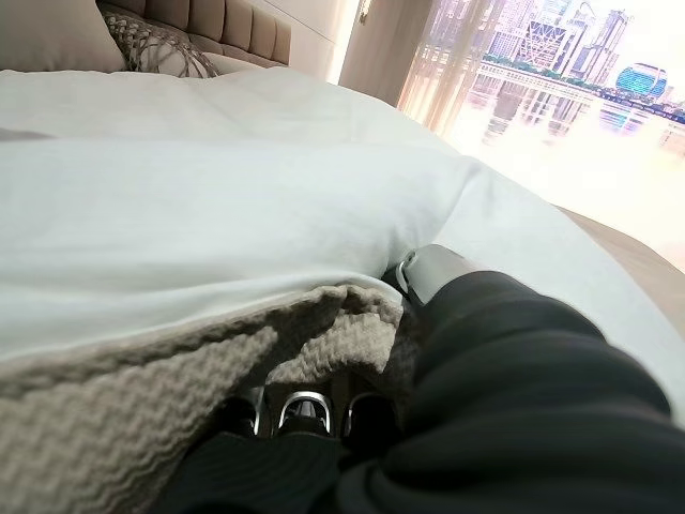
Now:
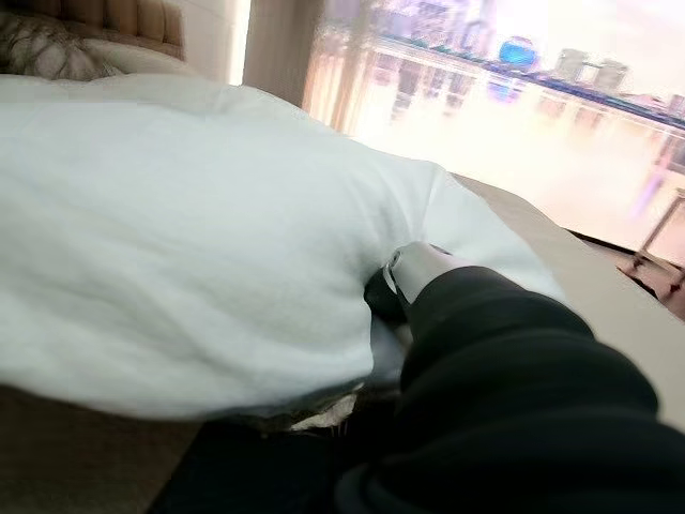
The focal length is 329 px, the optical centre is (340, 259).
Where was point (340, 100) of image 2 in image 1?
[429, 121]
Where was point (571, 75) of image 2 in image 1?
out of view
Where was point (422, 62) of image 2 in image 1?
[525, 86]
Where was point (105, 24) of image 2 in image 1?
[222, 39]
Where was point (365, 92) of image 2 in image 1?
[457, 113]
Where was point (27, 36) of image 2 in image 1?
[155, 44]
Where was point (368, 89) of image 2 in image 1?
[461, 111]
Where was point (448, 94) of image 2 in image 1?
[552, 121]
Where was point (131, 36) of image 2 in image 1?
[243, 52]
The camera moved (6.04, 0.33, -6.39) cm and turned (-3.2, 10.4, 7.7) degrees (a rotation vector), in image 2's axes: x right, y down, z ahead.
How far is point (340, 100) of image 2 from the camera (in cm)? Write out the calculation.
In image 1: (429, 121)
Lens distortion: small
Corrected for the turn = (429, 121) rotated by (3.2, -10.4, -7.7) degrees = (349, 96)
Disparity in x = 349 - 340 = 9 px, too small to triangulate
Estimated depth ≈ 273.8 cm
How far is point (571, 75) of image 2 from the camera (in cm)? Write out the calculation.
In image 1: out of view, so can't triangulate
Estimated depth ≈ 223.9 cm
